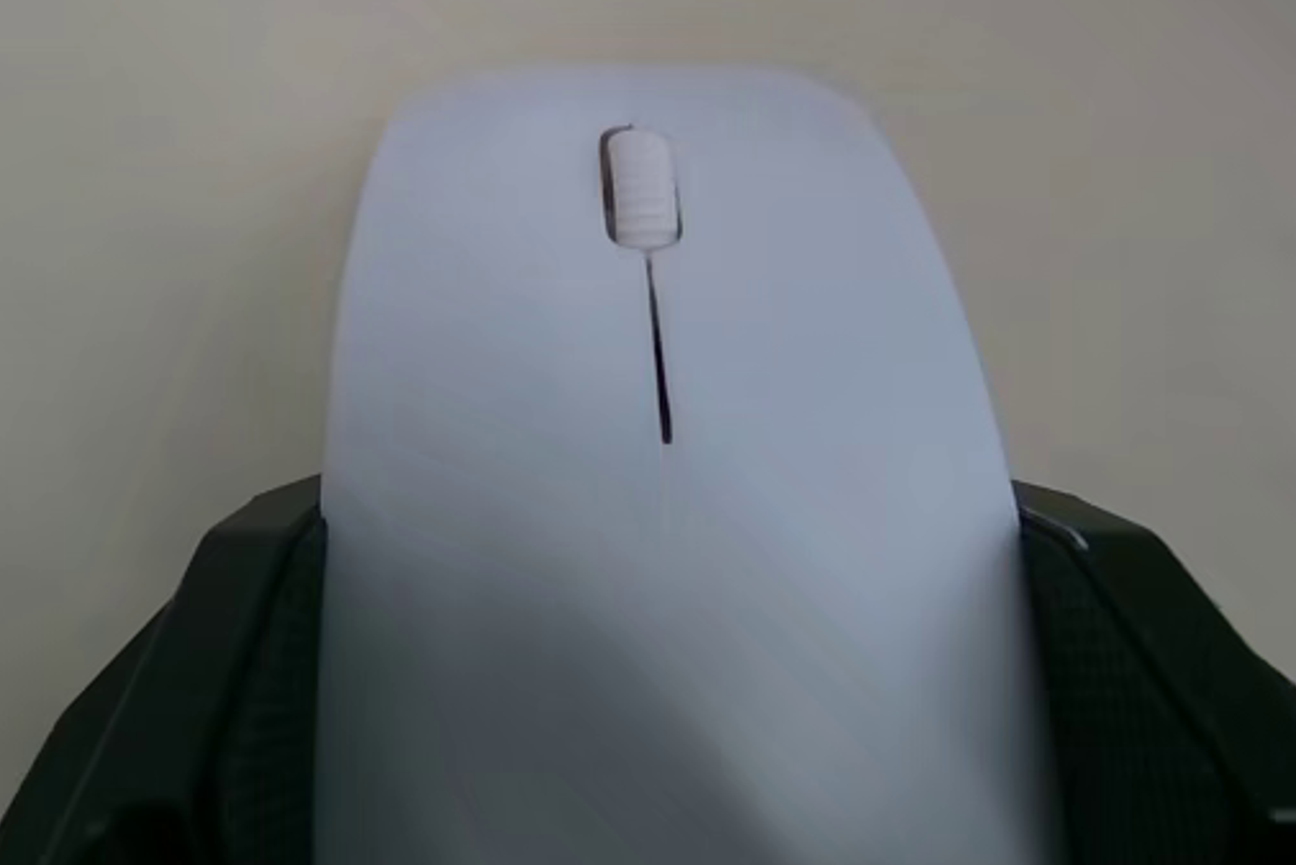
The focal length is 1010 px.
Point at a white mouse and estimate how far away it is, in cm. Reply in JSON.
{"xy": [678, 737], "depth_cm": 7.1}
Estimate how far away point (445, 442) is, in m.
0.080
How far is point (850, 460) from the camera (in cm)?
8.0
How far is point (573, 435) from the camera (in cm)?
8.0
